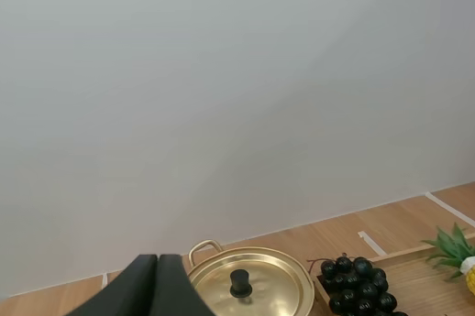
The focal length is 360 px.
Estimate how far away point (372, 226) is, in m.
0.62
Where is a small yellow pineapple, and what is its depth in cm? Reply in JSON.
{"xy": [460, 255], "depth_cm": 44.6}
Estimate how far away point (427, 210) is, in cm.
62.7
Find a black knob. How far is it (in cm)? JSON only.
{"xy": [240, 288], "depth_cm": 42.9}
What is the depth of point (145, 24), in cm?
47.9
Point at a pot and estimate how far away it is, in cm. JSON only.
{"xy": [259, 290], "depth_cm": 43.6}
